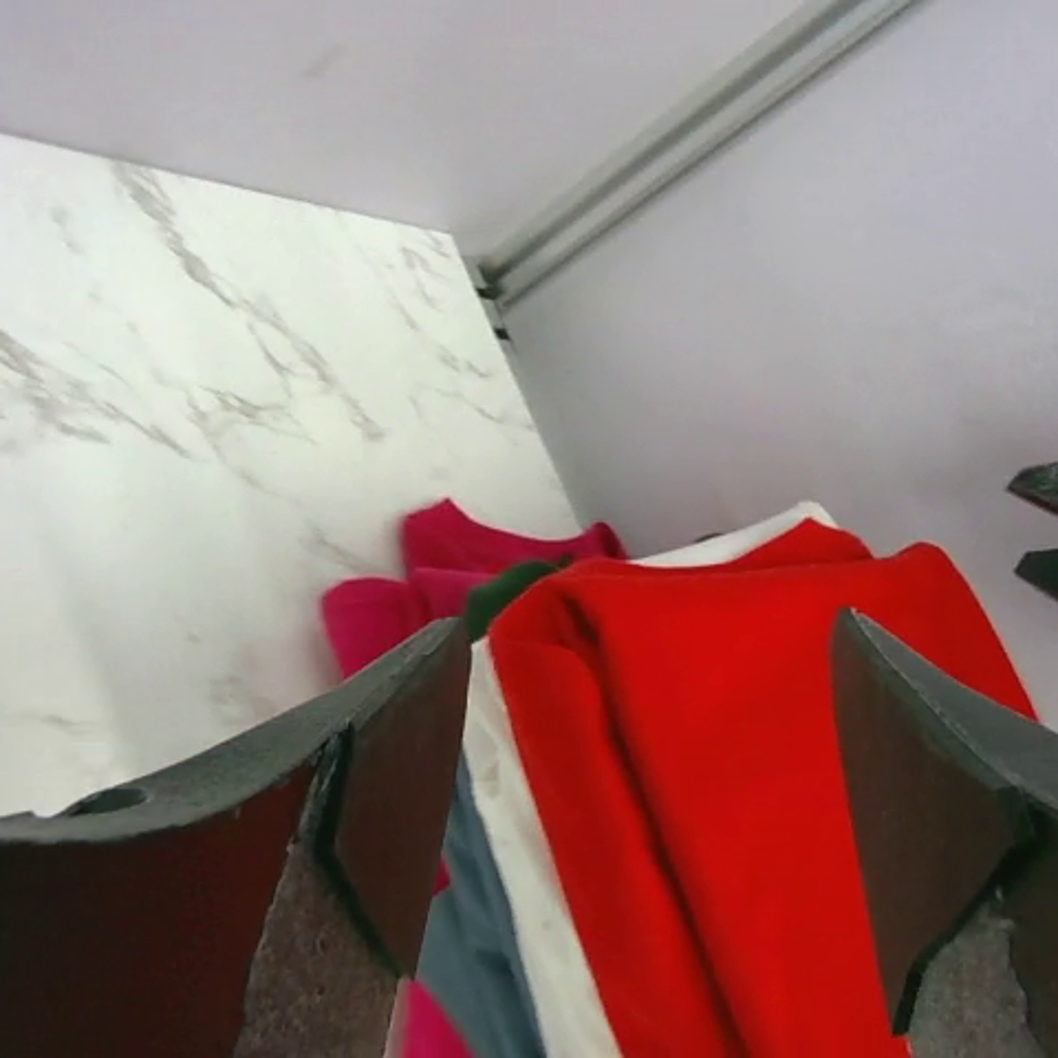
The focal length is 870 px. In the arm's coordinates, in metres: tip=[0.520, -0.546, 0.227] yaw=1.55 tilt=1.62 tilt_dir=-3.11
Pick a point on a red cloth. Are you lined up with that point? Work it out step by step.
Red cloth: at (666, 693)
Going straight down, the gripper lands at: (113, 910)
Gap right in the image ≈ 0.058 m
Gap up in the image ≈ 0.036 m
Image right, in the arm's axes = (cos(yaw), sin(yaw)) = (cos(1.55), sin(1.55)) = (0.021, 1.000)
Image up, in the arm's axes = (-sin(yaw), cos(yaw)) = (-1.000, 0.021)
Move = gap right * image right + gap up * image up = 0.058 * (0.021, 1.000) + 0.036 * (-1.000, 0.021) = (-0.035, 0.059) m
Goal = tip + move = (0.520, -0.546) + (-0.035, 0.059) = (0.485, -0.487) m
Length of the move = sqrt((-0.035)^2 + 0.059^2) = 0.069 m
Lined up (within 0.02 m)? 0.069 >= 0.02, so no
